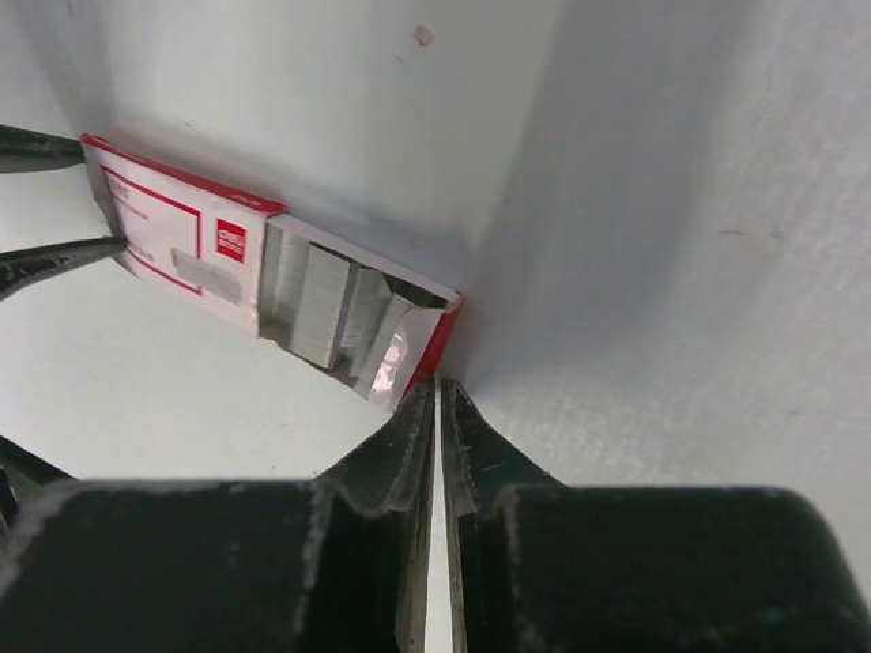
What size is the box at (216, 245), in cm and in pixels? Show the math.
True size ≈ 11.2 cm
Edges: (91, 181), (440, 360)
Size in the image = √((440 − 91)² + (360 − 181)²) = 392 px
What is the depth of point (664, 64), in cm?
9.5
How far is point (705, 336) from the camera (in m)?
0.113
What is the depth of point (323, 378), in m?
0.165
